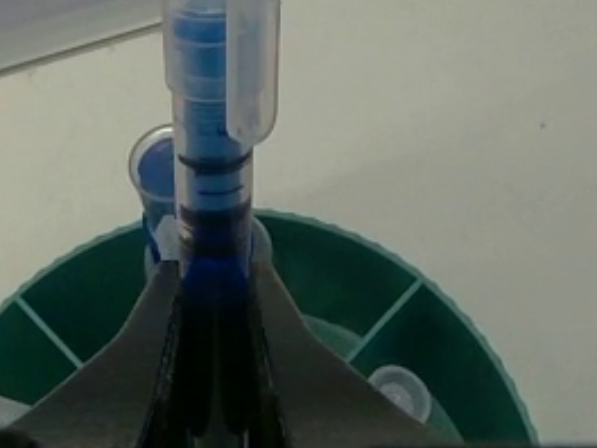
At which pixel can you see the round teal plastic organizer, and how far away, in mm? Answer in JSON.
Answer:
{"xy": [347, 263], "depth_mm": 232}

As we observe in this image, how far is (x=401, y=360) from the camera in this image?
238 mm

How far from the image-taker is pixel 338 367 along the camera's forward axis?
104 millimetres

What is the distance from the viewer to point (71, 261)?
8.92 inches

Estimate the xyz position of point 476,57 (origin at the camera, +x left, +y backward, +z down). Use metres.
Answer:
(-0.072, -0.366, -0.068)

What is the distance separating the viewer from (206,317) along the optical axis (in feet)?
0.401

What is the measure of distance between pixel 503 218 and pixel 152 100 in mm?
147

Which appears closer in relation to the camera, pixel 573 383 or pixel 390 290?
pixel 390 290

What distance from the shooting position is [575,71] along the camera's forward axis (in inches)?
14.22

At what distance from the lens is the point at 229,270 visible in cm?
11.7

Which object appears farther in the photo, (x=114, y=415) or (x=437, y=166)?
(x=437, y=166)

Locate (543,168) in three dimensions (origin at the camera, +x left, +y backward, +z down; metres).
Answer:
(-0.092, -0.343, -0.021)

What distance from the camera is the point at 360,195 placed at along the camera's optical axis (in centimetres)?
34.1

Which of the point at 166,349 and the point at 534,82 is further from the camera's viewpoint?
the point at 534,82

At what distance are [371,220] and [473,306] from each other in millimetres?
48

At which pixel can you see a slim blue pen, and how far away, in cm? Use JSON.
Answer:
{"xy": [204, 220], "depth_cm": 11.1}

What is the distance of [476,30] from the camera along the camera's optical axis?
0.372 m

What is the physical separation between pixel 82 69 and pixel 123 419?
30.8 cm

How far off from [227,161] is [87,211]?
0.815 feet
